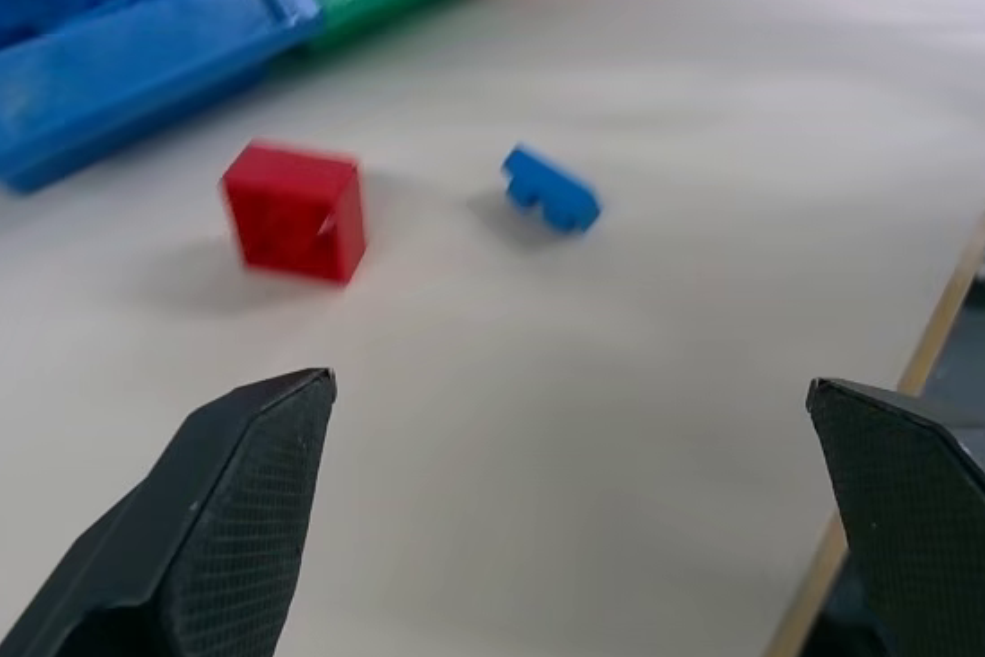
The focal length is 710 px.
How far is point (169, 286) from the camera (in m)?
0.19
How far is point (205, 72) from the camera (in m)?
0.21
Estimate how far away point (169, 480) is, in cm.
6.6
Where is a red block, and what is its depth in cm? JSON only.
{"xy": [295, 201], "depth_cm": 17.8}
